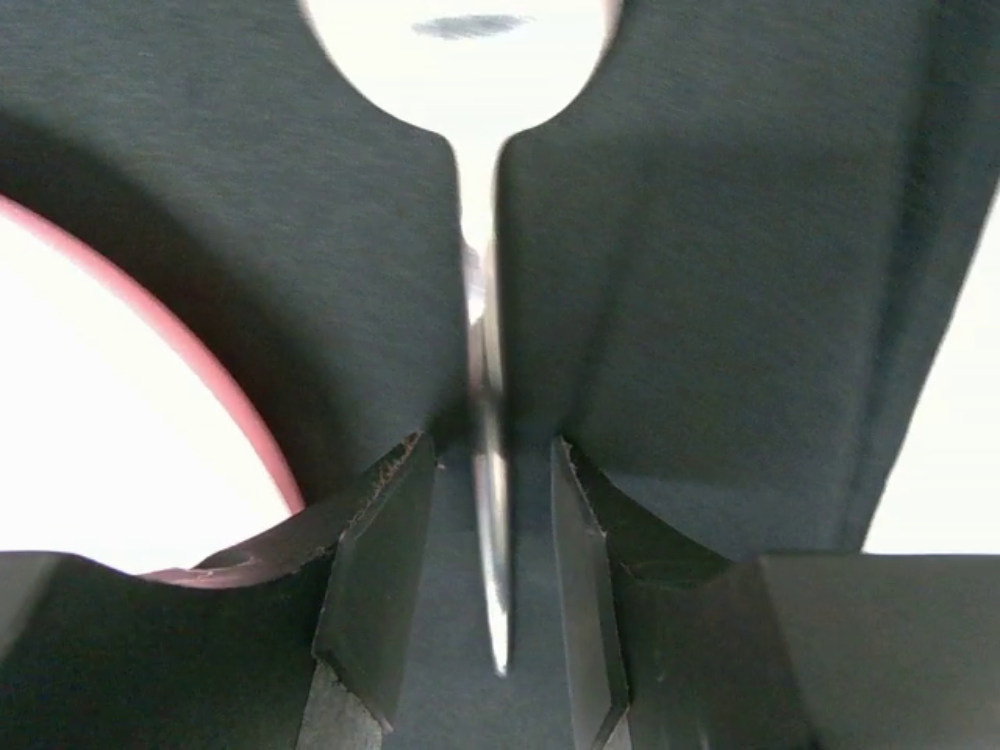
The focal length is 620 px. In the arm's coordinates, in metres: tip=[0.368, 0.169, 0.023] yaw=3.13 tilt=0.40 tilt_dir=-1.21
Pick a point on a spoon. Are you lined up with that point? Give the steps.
Spoon: pixel (474, 71)
Spot straight below the gripper: (489, 449)
Error right in the picture ≈ -0.001 m
Error up in the picture ≈ 0.083 m
Picture right, in the arm's axes = (cos(yaw), sin(yaw)) = (cos(3.13), sin(3.13)) = (-1.000, 0.012)
Picture up, in the arm's axes = (-sin(yaw), cos(yaw)) = (-0.012, -1.000)
Move = error right * picture right + error up * picture up = -0.001 * (-1.000, 0.012) + 0.083 * (-0.012, -1.000) = (0.000, -0.083) m
New position = tip + move = (0.368, 0.169) + (0.000, -0.083) = (0.368, 0.086) m
Length of the move = sqrt(0.000^2 + (-0.083)^2) = 0.083 m
Lined up (within 0.02 m)? 0.083 >= 0.02, so no
